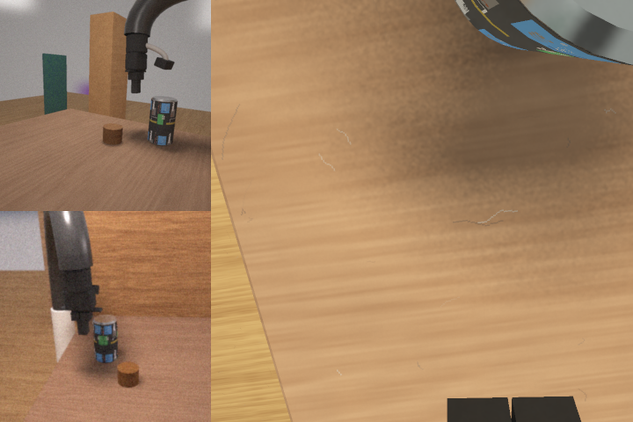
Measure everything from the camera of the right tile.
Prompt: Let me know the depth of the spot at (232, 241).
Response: That's 106.1 cm.

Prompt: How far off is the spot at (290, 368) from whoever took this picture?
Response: Estimated at 23.5 cm.

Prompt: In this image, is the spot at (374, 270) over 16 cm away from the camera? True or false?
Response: true

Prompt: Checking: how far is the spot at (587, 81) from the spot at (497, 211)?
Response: Best guess: 6.1 cm.

